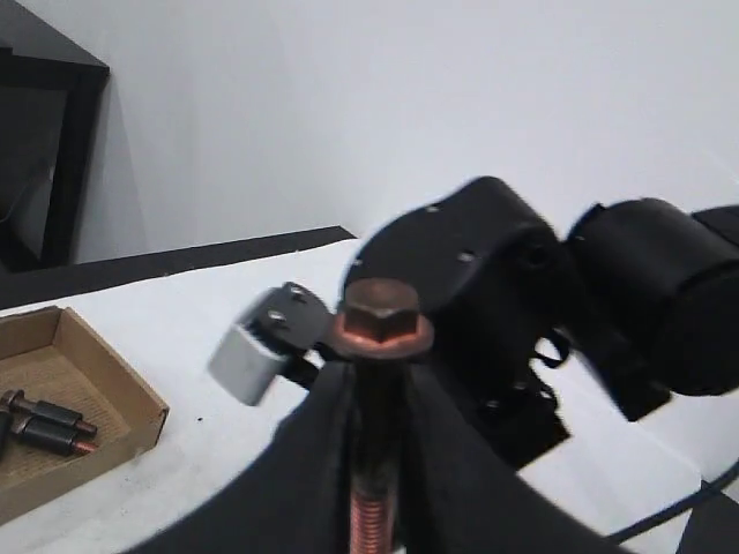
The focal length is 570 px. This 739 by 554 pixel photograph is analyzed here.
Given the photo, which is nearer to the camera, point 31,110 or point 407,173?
point 407,173

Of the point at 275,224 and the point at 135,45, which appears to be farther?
the point at 135,45

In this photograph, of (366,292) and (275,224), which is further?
(275,224)

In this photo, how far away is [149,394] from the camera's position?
46.4 centimetres

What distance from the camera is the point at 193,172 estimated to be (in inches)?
49.56

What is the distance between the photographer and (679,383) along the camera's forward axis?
19.7 cm

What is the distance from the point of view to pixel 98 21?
1.384 m

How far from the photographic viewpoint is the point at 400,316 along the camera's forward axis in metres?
0.100

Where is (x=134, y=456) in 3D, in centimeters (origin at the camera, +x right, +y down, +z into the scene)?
(-18.6, 16.1, 45.3)

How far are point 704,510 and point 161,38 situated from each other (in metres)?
1.273

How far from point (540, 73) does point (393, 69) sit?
24.4 centimetres

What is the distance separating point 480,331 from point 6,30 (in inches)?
62.09

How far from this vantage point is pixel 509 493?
0.071 meters

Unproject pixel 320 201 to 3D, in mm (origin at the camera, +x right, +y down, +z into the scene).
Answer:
(-92, -94, 1044)

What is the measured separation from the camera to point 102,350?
0.493m

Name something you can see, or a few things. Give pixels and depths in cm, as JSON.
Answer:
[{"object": "copper-coloured flanged hex bolt", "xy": [378, 328], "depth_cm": 9.9}, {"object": "brown cardboard box", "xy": [109, 371], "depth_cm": 48.9}]

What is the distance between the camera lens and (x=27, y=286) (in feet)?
1.935

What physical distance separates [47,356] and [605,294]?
0.489 m
